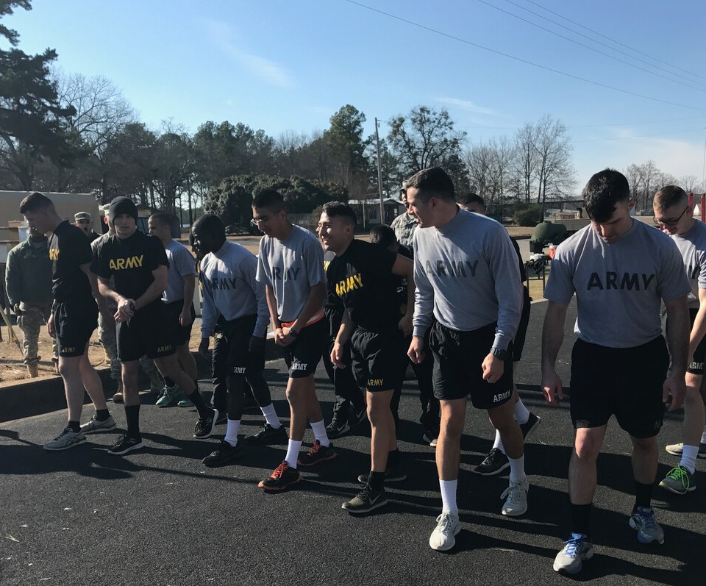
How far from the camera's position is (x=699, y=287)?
3.64 metres

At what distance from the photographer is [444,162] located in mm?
68123

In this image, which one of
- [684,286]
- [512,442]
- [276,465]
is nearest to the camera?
[684,286]

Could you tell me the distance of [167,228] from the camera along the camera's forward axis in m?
5.91

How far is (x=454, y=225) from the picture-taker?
3239 mm

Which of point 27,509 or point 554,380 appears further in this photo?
point 27,509

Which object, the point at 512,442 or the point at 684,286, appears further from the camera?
the point at 512,442

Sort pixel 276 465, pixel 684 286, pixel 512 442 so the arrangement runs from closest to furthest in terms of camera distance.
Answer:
pixel 684 286 → pixel 512 442 → pixel 276 465

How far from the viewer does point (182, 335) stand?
5845 millimetres

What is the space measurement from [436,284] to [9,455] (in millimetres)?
3982

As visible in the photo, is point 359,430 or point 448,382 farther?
point 359,430

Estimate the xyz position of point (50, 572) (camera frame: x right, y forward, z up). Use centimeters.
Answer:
(-163, 308, -150)

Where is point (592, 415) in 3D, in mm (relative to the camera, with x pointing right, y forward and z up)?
(1221, 2918, -626)

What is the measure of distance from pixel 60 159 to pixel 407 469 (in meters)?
35.8

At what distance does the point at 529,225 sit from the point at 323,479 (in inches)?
2103

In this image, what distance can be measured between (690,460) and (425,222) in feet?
8.01

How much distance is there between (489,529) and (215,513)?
1.71 m

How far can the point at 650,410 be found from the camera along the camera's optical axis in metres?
2.91

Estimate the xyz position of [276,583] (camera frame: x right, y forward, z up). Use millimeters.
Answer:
(-384, 2889, -1465)

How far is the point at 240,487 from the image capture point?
409cm

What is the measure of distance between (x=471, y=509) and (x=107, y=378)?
16.8ft

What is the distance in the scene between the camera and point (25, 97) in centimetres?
3192

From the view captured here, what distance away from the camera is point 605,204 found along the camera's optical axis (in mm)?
2747
